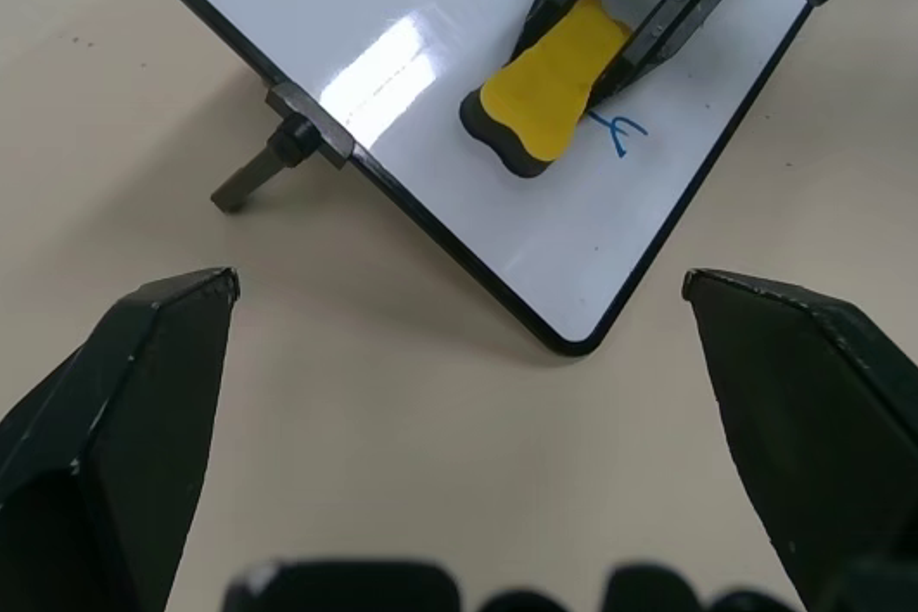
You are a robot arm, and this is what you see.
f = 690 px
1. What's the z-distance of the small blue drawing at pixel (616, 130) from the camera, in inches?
10.3
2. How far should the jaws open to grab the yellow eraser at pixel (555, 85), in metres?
0.030
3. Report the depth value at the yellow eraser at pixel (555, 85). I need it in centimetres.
23.4
